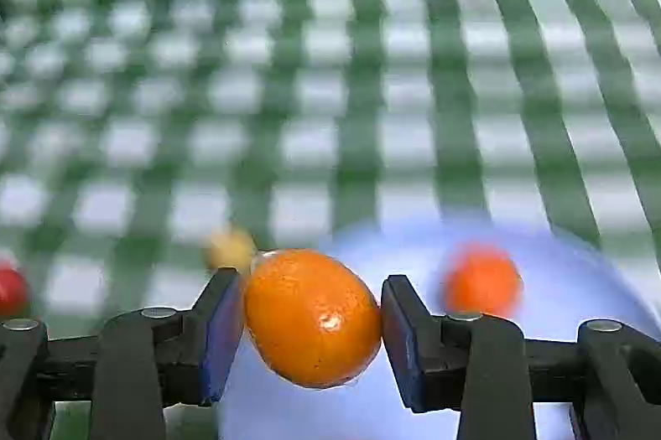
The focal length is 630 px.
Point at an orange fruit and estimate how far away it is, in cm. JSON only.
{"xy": [311, 317], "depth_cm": 13.0}
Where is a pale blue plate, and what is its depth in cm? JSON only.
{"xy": [269, 415], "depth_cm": 25.2}
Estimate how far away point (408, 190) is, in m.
0.361
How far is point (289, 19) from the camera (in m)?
0.512
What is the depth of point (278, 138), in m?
0.404
